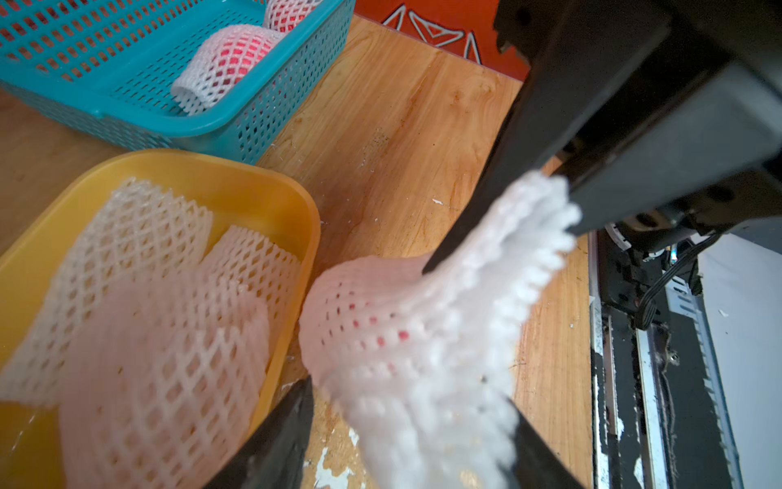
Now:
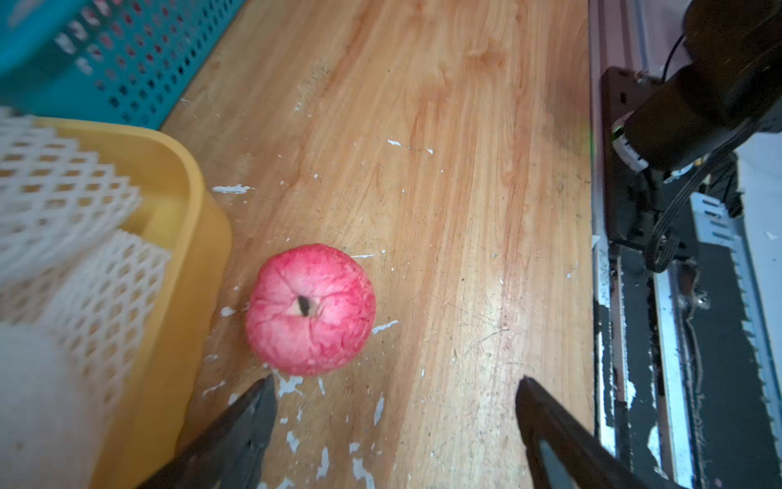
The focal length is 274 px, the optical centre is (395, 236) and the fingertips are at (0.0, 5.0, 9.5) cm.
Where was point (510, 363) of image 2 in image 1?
[527, 391]
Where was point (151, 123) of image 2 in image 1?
[252, 160]
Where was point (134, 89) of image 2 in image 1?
[253, 137]
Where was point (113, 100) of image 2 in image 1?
[242, 144]
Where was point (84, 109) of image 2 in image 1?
[228, 150]
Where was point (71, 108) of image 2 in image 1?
[222, 150]
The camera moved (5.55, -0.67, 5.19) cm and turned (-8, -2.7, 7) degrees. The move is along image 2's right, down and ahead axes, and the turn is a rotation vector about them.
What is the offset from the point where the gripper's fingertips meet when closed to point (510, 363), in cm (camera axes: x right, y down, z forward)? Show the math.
Same point in image 1: (527, 391)
Lens distortion: small
Without the rotation = (527, 391) rotated by (8, 2.7, -7) degrees = (550, 330)
Shift in x = 550 - 510 = 40 px
Pixels from centre = 550 - 395 = 155 px
Depth = (focal length · move right - pixels from centre · move ahead) / shift = (274 · 5.55 - 155 · 5.19) / 40 = (1520.7 - 804.45) / 40 = 716.25 / 40 = 17.9 cm
Right of the camera ≈ 7.5 cm
Down from the camera ≈ 7.8 cm
Offset = (right, down, depth) - fingertips = (7.5, 7.8, 17.9) - (0.0, 5.0, 9.5) = (7.5, 2.8, 8.4) cm
Between the fingers? no
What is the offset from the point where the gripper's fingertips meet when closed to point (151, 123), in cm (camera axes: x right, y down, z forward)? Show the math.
Same point in image 1: (252, 160)
Lens distortion: small
Without the rotation = (252, 160) rotated by (8, 2.7, -7) degrees = (251, 137)
Shift in x = 251 - 151 = 100 px
Pixels from centre = 251 - 395 = -144 px
Depth = (focal length · move right - pixels from centre · move ahead) / shift = (274 · 5.55 - (-144) · 5.19) / 100 = (1520.7 - (-747.36)) / 100 = 2268.06 / 100 = 22.7 cm
Right of the camera ≈ -20.3 cm
Down from the camera ≈ -8.7 cm
Offset = (right, down, depth) - fingertips = (-20.3, -8.7, 22.7) - (0.0, 5.0, 9.5) = (-20.3, -13.7, 13.2) cm
Between the fingers? no
